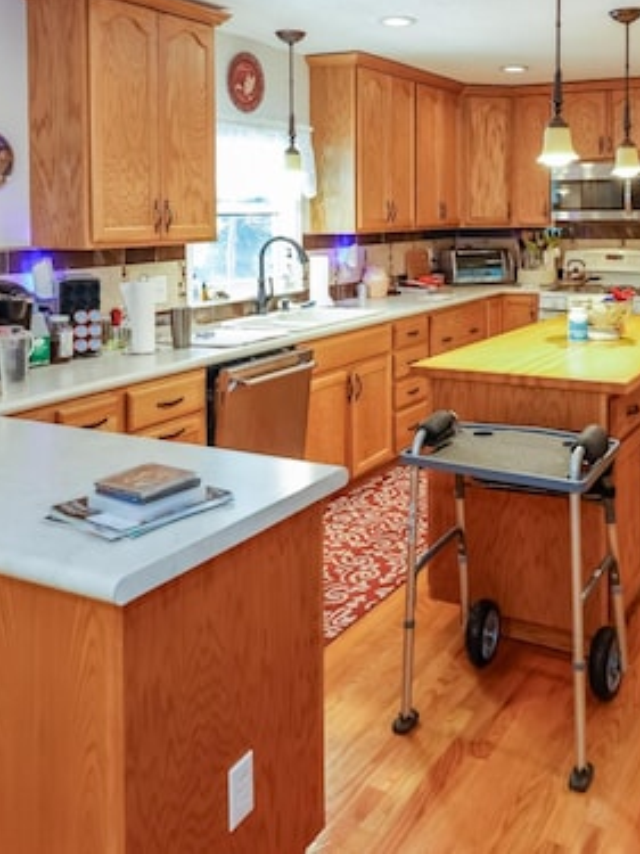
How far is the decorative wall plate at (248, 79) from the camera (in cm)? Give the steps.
Edges: (245, 51), (245, 113)
Real span ≈ 30.6 cm
Span in pixels = 113 - 51 = 62 px
Focal length ≈ 1020 px
Depth = focal length * real span / span in pixels = 1020 * 30.6 / 62 = 503.4 cm
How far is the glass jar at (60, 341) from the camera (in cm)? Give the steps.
Edges: (58, 314), (63, 362)
Real span ≈ 17.8 cm
Span in pixels = sqrt((63 - 58)^2 + (362 - 314)^2) = 48 px
Depth = focal length * real span / span in pixels = 1020 * 17.8 / 48 = 378.2 cm
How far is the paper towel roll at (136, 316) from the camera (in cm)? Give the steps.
Edges: (136, 280), (143, 354)
Real span ≈ 28.5 cm
Span in pixels = sqrt((143 - 136)^2 + (354 - 280)^2) = 74 px
Depth = focal length * real span / span in pixels = 1020 * 28.5 / 74 = 392.8 cm
